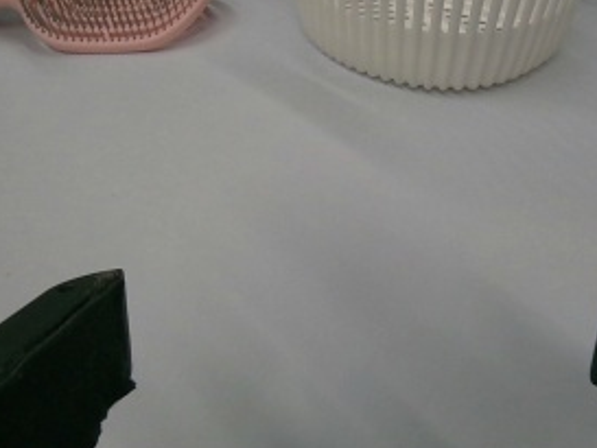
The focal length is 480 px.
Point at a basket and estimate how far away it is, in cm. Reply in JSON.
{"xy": [442, 38], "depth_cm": 20.7}
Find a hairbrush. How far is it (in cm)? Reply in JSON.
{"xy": [82, 18], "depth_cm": 28.9}
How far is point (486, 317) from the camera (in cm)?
15.4
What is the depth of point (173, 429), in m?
0.139
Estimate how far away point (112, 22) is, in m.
0.286
